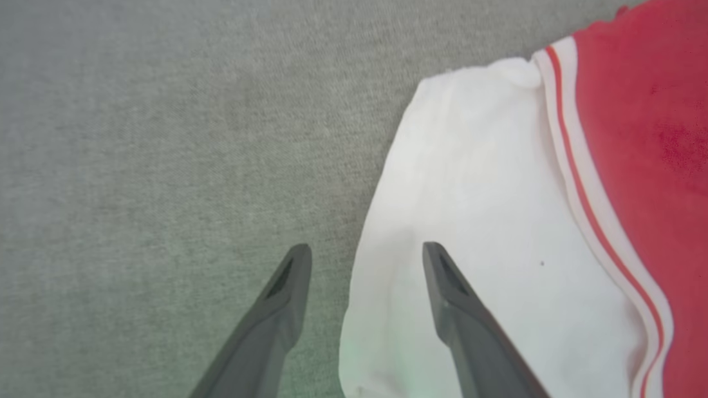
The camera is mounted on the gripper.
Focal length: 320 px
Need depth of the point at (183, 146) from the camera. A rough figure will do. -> 0.14 metres.
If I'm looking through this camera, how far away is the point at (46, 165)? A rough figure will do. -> That's 0.14 metres.
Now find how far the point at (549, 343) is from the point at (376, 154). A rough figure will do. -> They're about 0.11 metres apart.
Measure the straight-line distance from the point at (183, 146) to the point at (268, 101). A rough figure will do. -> Close to 0.04 metres.
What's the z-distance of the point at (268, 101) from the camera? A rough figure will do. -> About 0.15 metres from the camera.
